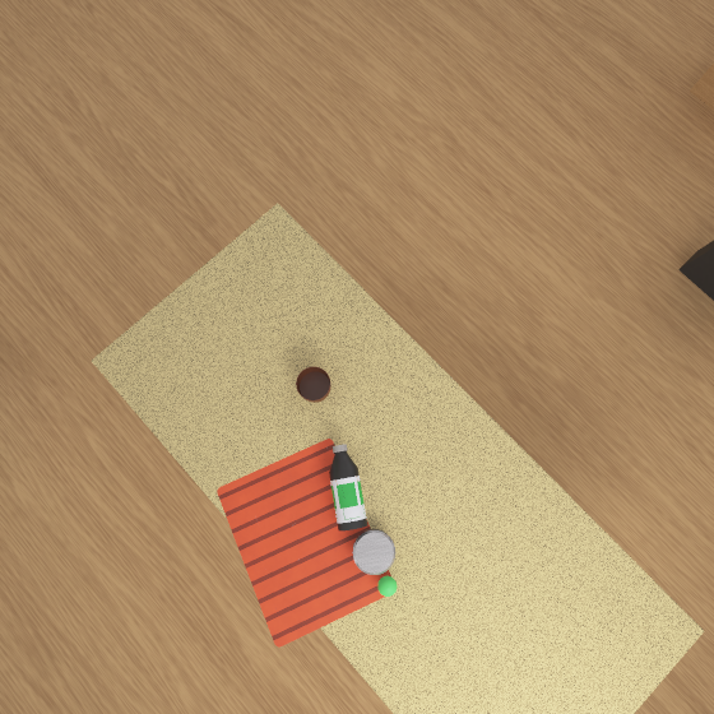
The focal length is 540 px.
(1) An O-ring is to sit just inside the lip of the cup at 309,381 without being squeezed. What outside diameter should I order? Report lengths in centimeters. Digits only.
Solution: 7
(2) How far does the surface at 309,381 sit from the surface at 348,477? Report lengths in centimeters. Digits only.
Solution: 23
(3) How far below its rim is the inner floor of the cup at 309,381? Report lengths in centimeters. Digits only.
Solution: 4
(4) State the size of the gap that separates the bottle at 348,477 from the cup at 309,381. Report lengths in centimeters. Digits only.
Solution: 10
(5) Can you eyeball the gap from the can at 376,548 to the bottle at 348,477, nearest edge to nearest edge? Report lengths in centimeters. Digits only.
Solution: 1
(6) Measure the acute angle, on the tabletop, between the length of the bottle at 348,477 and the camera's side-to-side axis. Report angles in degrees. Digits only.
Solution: 80
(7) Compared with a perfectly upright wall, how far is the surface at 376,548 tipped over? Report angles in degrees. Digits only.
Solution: 90
